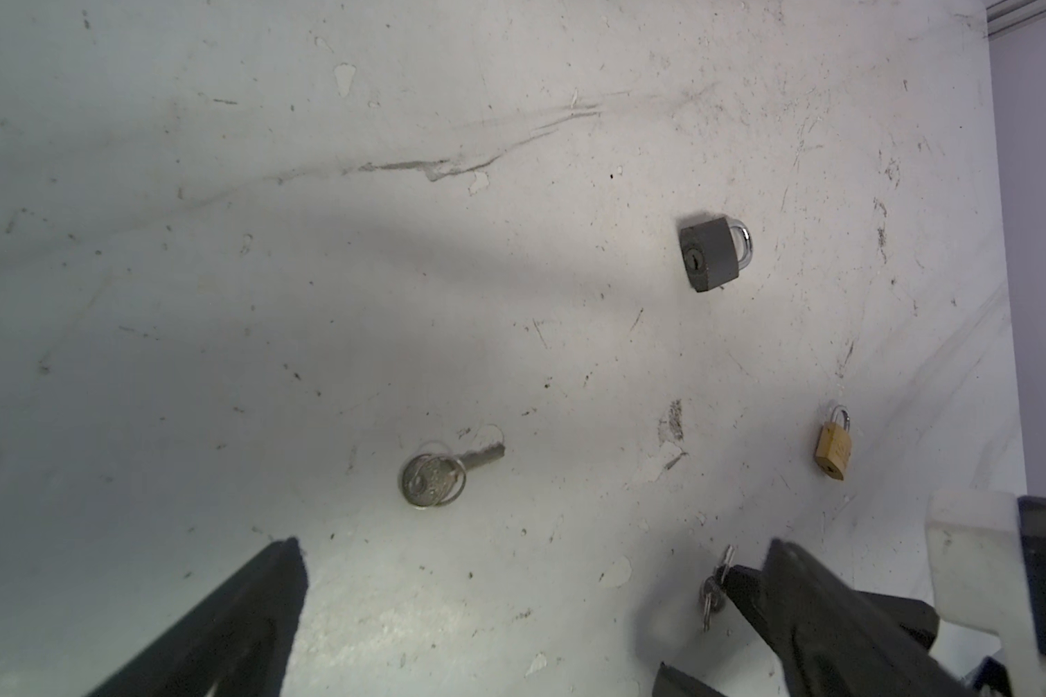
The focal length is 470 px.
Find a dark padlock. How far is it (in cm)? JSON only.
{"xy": [710, 257], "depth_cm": 23.5}
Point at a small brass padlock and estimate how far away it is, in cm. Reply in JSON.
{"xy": [835, 439], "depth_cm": 29.1}
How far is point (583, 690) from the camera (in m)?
0.19
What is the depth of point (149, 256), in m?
0.13
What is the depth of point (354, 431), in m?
0.15
